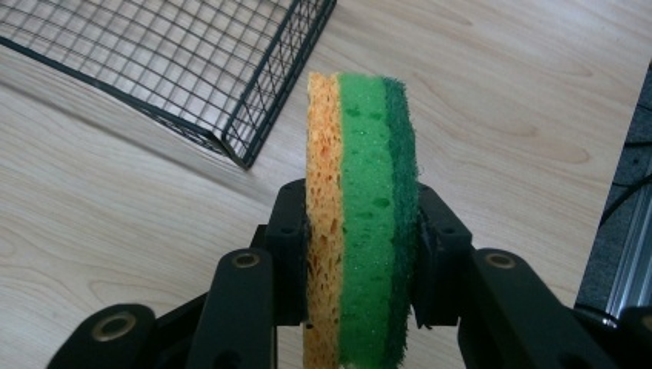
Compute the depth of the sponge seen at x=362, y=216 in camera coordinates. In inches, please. 3.0 inches
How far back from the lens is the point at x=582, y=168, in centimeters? 23.8 centimeters
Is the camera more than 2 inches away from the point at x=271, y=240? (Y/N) Y
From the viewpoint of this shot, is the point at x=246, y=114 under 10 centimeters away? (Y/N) N
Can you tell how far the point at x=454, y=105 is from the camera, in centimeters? 24.1 centimeters
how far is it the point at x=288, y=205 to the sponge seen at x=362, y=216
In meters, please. 0.022 meters
